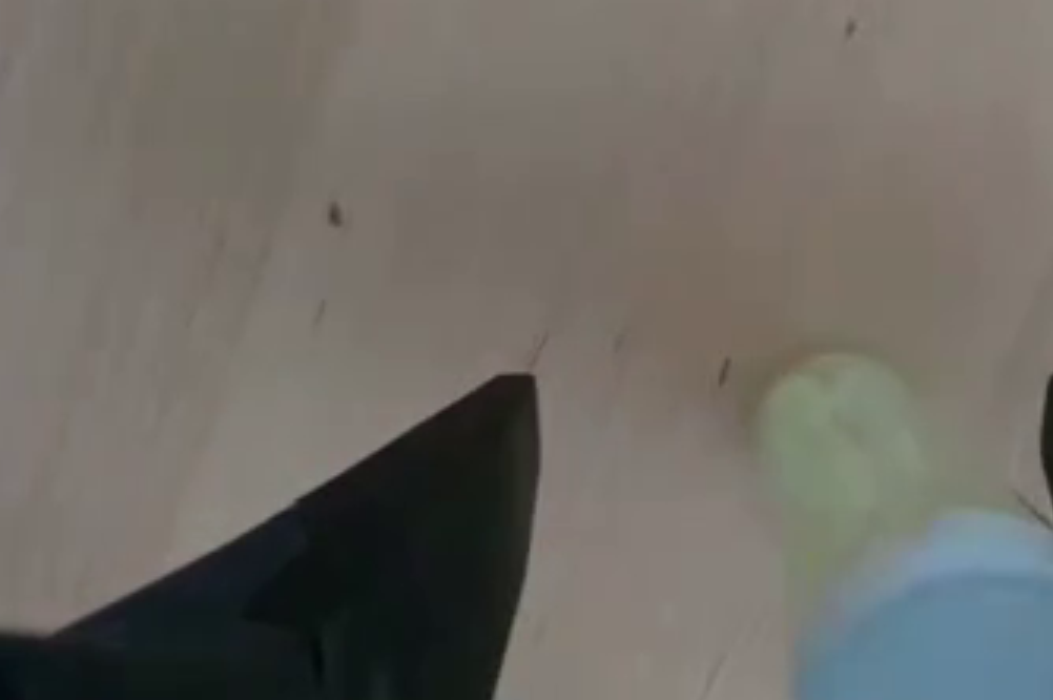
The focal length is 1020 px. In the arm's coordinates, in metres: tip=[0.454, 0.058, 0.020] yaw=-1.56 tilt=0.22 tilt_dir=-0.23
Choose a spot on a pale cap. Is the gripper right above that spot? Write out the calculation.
Pale cap: pixel (966, 654)
Spot straight below the gripper: (772, 420)
Error right in the image ≈ 0.010 m
Error up in the image ≈ -0.006 m
Image right, in the arm's axes = (cos(yaw), sin(yaw)) = (cos(-1.56), sin(-1.56)) = (0.011, -1.000)
Image up, in the arm's axes = (-sin(yaw), cos(yaw)) = (1.000, 0.011)
Move = error right × image right + error up × image up = 0.010 × (0.011, -1.000) + (-0.006) × (1.000, 0.011) = (-0.006, -0.010) m
Target = tip + move = (0.454, 0.058) + (-0.006, -0.010) = (0.448, 0.048) m
Length of the move = √((-0.006)² + (-0.010)²) = 0.012 m
Lined up (within 0.02 m)? 0.012 < 0.02, so yes
